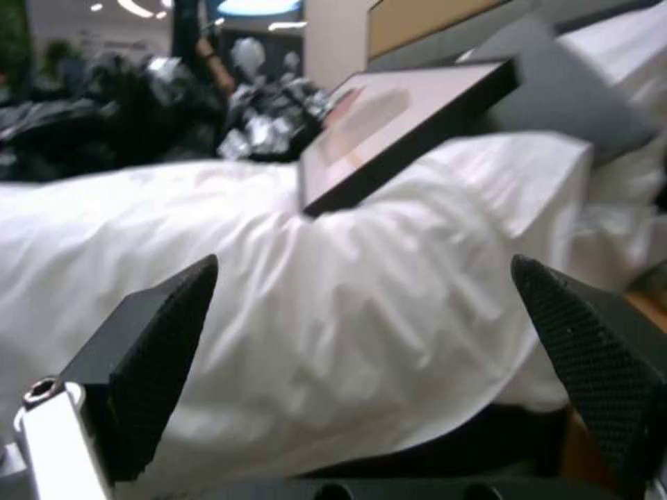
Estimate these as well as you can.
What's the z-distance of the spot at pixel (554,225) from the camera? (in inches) 13.7 in
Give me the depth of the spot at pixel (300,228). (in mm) 338 mm
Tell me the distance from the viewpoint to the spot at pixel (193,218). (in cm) 31.3 cm
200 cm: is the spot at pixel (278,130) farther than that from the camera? no
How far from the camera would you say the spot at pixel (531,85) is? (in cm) 50.6 cm
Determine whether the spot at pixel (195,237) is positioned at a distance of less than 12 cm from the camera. no
